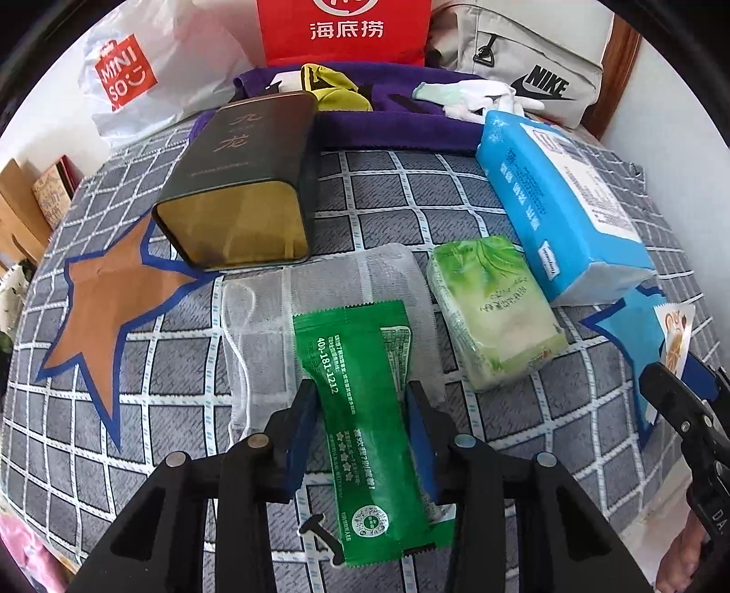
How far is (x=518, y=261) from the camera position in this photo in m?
0.139

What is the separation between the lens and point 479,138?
7.68 inches

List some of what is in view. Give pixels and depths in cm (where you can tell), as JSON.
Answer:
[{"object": "dark tin box", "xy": [237, 182], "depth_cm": 10.3}, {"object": "clear-wrapped face mask", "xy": [329, 292]}, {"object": "white plastic bag", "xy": [136, 86]}, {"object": "green sachet", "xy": [365, 410], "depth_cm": 11.4}, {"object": "purple towel", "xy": [402, 127], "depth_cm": 19.0}, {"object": "yellow-and-black cloth", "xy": [332, 86]}]

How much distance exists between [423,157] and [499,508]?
24.5 cm

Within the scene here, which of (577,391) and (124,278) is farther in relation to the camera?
(124,278)

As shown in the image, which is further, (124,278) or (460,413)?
(124,278)

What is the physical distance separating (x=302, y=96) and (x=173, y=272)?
151mm

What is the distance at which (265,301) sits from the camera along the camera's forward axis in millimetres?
146

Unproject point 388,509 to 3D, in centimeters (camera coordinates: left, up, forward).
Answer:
(-1.2, -8.3, 9.9)

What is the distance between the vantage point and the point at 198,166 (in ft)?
0.361

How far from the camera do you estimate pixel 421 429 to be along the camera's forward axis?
0.300ft

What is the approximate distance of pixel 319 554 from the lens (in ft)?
0.305

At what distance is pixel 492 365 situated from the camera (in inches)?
4.35

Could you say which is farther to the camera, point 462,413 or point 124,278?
point 124,278

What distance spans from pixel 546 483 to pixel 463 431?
6.8 cm

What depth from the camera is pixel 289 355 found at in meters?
0.134

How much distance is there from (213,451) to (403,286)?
13.2 cm

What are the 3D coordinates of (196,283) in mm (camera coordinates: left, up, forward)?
(101, 20, 151)
